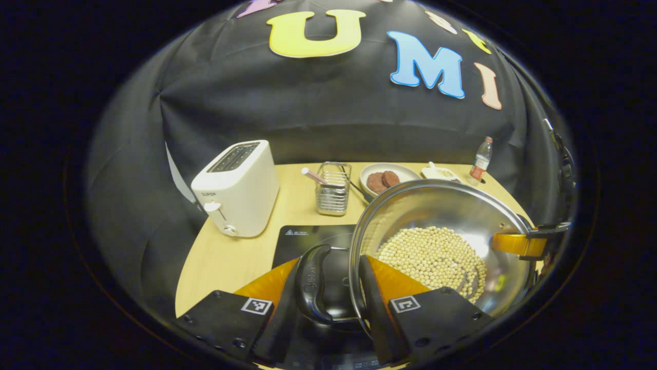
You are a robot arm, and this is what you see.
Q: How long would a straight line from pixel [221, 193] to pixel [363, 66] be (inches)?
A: 23.7 in
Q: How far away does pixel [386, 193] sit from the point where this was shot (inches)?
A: 7.5 in
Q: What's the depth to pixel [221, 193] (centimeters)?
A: 26.2 cm
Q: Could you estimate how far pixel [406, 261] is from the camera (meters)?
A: 0.179 m
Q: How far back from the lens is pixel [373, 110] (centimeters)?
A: 51.7 cm
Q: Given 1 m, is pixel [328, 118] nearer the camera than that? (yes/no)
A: Yes
